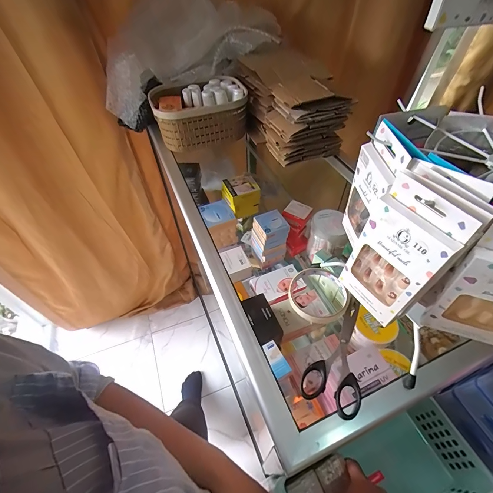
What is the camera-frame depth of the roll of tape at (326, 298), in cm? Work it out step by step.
Edges: (287, 296), (350, 296)
True size across the view ≈ 9.0 cm
Size in pixels = 350 - 287 = 63 px
Focal length ≈ 280 px
Depth = focal length * true size / size in pixels = 280 * 9.0 / 63 = 40.0 cm
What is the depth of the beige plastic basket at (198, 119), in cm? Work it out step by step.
Edges: (152, 112), (248, 98)
True size across the view ≈ 22.7 cm
Size in pixels = sqrt((248 - 152)^2 + (112 - 98)^2) = 97 px
Depth = focal length * true size / size in pixels = 280 * 22.7 / 97 = 65.5 cm
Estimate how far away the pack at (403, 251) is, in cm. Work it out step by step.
Edges: (429, 222), (356, 299)
True size across the view ≈ 9.5 cm
Size in pixels = sqrt((429 - 356)^2 + (299 - 222)^2) = 106 px
Depth = focal length * true size / size in pixels = 280 * 9.5 / 106 = 25.1 cm
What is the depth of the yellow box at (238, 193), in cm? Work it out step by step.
Edges: (241, 175), (241, 218)
True size across the view ≈ 12.7 cm
Size in pixels = 218 - 175 = 43 px
Depth = focal length * true size / size in pixels = 280 * 12.7 / 43 = 82.7 cm
